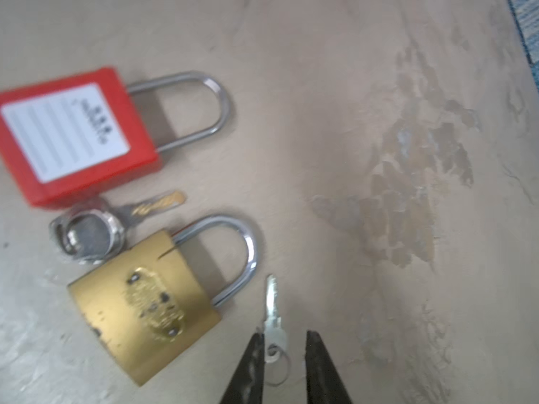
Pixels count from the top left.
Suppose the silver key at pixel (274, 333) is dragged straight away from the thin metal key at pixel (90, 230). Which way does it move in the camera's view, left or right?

Right

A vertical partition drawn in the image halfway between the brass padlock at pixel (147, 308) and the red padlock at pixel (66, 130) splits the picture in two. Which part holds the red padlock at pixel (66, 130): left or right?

Left

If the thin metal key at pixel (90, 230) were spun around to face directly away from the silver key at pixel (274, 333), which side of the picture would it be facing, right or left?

Left

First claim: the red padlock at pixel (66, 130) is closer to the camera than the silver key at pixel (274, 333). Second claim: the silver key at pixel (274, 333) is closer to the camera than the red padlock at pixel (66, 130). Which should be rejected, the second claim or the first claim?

The second claim

